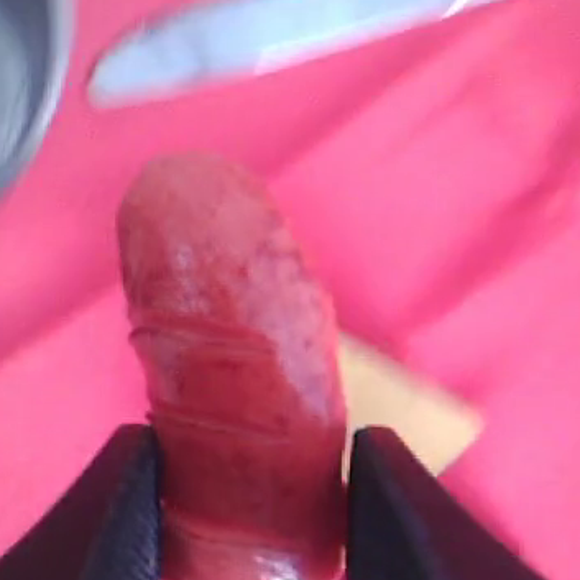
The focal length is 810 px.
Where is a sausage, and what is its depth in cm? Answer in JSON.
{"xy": [232, 321], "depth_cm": 9.8}
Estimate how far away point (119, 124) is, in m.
0.208
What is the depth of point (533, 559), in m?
0.240
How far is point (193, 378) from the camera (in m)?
0.102
